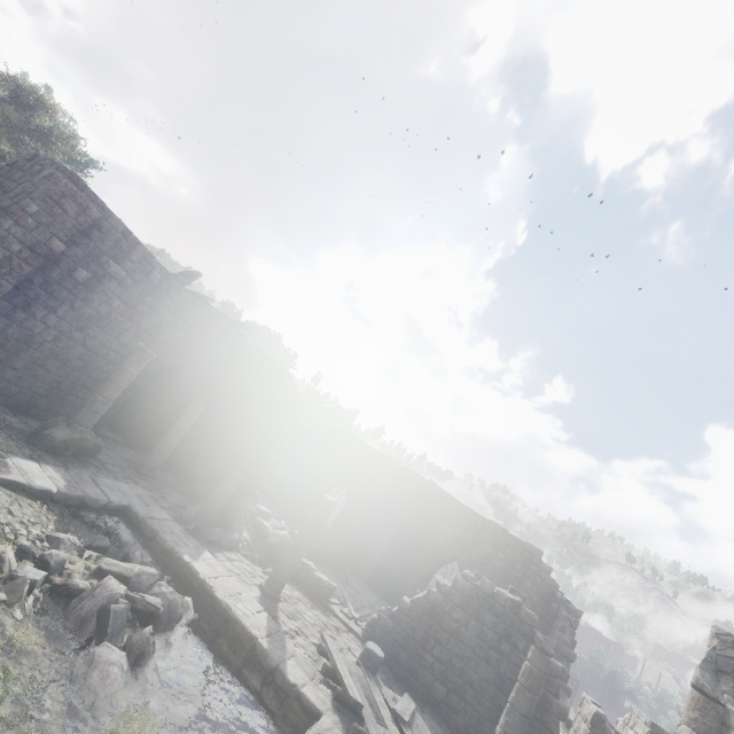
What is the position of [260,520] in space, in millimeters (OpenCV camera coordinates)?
(-4232, 6108, 14641)

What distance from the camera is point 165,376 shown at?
57.3 ft

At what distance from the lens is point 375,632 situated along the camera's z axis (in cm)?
1238

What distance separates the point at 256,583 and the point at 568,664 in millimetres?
14323

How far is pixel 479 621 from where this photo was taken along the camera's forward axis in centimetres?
1190

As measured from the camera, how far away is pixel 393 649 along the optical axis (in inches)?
475

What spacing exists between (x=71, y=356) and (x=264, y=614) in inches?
430

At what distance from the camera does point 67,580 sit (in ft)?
20.3

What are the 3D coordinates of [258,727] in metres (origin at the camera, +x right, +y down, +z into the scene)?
(-1.93, 6.43, 6.55)

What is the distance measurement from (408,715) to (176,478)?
12.5m

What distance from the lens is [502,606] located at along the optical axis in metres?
11.9

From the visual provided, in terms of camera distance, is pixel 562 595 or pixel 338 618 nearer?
pixel 338 618

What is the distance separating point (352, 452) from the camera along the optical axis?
25.4m

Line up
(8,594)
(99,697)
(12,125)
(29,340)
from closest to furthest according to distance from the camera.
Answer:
(99,697)
(8,594)
(29,340)
(12,125)

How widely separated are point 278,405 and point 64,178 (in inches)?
428

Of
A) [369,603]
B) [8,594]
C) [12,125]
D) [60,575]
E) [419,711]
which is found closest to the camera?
[8,594]

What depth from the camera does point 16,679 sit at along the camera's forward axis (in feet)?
15.0

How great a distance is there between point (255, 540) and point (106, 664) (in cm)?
874

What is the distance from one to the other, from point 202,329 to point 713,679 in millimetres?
18829

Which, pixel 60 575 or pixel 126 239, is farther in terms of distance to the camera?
pixel 126 239

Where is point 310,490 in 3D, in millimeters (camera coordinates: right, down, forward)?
(-3858, 8377, 24938)

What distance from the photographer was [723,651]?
690 centimetres

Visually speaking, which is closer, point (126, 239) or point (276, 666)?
point (276, 666)
